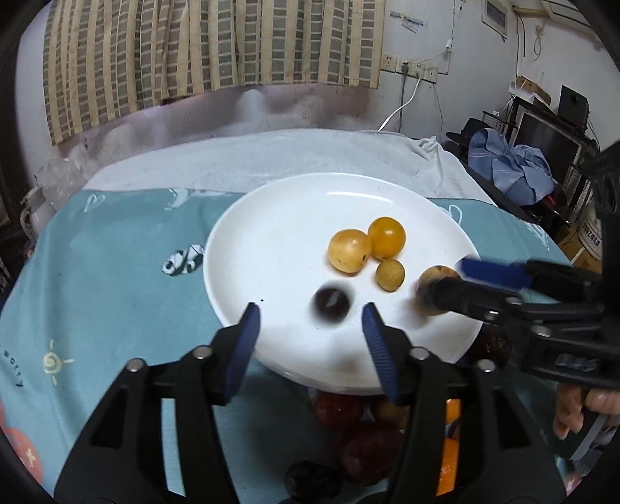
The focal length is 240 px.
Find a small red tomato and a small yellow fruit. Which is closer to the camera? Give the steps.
Small red tomato: pixel (336, 412), depth ~ 11.0 cm
Small yellow fruit: pixel (390, 271), depth ~ 18.5 cm
Depths: 11.0 < 18.5
Closer to the camera: small red tomato
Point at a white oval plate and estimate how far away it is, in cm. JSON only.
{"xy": [266, 254], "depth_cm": 22.0}
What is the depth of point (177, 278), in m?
0.192
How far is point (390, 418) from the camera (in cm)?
10.7
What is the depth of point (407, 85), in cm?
86.2
